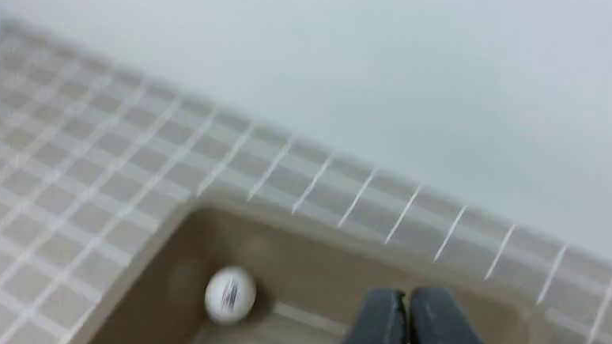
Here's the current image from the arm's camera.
Distance of the spot at pixel (x=340, y=277) from camera < 30 centimetres?
no
Distance of the spot at pixel (x=579, y=262) from camera < 100 centimetres?
yes
Distance of the spot at pixel (x=405, y=212) from camera < 54 centimetres?
no
Distance of the spot at pixel (x=402, y=39) from camera < 120 centimetres?
yes
